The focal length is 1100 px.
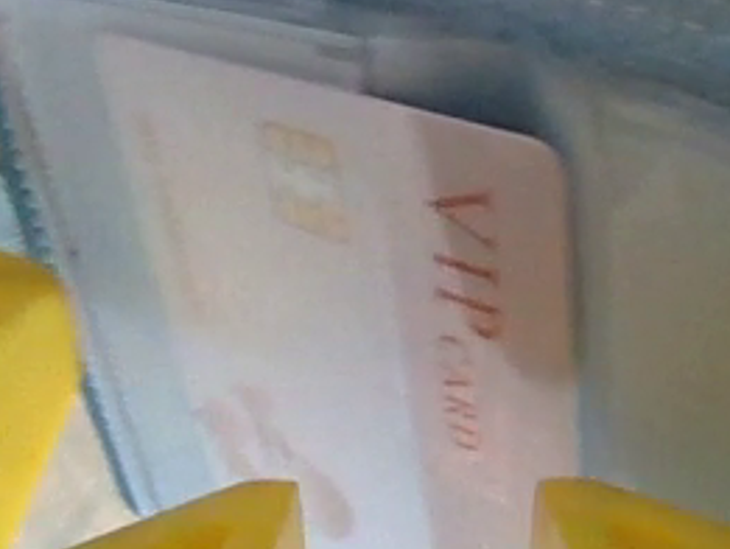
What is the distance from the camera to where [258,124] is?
10.4 cm

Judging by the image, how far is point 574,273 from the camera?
9.3 centimetres

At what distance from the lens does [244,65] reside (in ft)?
0.331

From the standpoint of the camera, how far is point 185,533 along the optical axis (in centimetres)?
8.3

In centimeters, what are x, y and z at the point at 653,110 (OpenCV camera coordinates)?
(2.2, -1.2, 8.2)

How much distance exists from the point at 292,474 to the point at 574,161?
62 millimetres

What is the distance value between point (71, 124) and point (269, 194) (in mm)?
30

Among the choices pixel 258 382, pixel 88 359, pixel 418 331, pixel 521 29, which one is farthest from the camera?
pixel 88 359

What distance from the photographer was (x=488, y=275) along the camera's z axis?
0.317ft

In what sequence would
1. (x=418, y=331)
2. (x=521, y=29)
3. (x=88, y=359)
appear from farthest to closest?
(x=88, y=359)
(x=418, y=331)
(x=521, y=29)

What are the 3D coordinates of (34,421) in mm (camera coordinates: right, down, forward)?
(-36, 16, 123)

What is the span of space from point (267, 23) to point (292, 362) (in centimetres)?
4.0

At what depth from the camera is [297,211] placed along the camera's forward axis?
10.7 cm

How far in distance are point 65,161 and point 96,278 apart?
17 millimetres

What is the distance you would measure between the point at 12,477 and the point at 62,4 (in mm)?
50

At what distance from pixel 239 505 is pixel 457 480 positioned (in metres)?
0.034

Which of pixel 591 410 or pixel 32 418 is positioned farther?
pixel 32 418

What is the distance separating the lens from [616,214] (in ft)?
0.289

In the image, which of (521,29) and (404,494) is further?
(404,494)

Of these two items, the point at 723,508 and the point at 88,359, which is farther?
the point at 88,359

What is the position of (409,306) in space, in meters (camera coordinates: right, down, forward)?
(0.004, 0.003, 0.105)

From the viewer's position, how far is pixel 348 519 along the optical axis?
0.132 meters

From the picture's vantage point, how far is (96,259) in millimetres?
136
